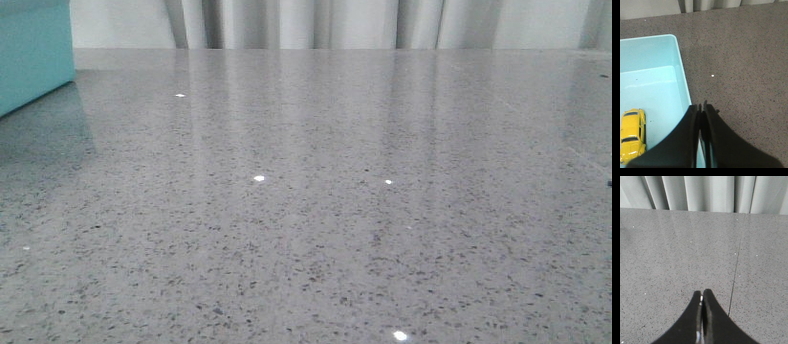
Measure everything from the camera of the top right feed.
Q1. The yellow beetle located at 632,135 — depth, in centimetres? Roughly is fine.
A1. 32

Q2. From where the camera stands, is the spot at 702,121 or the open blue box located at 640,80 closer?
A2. spot at 702,121

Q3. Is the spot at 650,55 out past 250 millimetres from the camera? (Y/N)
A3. Y

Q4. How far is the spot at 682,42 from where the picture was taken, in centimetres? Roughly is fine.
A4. 50

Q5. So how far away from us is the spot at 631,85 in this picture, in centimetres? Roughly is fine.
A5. 41

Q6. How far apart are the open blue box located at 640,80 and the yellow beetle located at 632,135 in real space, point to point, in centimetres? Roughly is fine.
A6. 15

